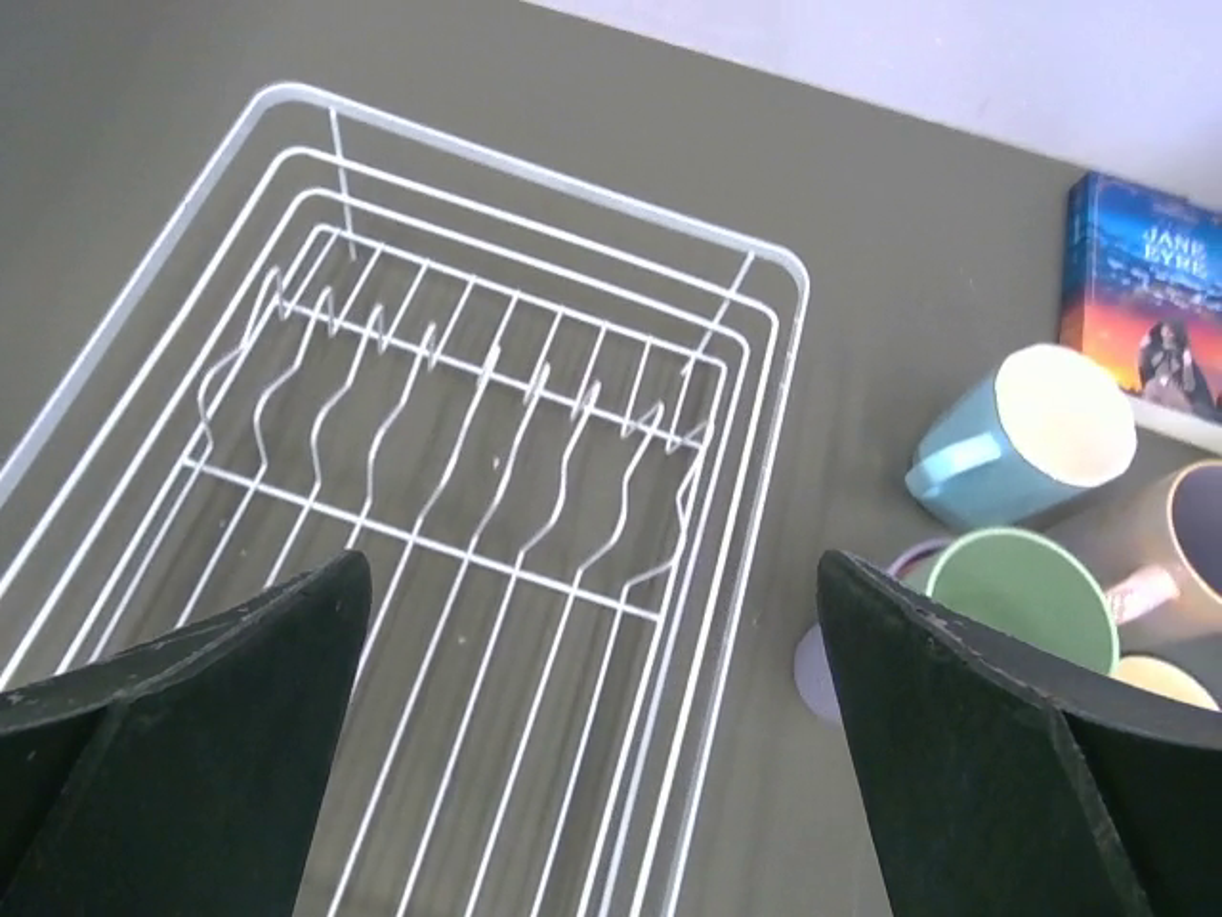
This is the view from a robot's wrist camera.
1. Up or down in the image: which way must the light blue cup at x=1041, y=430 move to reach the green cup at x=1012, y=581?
Down
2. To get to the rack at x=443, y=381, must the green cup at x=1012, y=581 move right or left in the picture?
Left
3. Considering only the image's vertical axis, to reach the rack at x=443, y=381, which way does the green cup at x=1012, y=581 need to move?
Up
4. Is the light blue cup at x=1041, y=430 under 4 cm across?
No
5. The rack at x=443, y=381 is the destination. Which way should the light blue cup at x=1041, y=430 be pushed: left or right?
Left
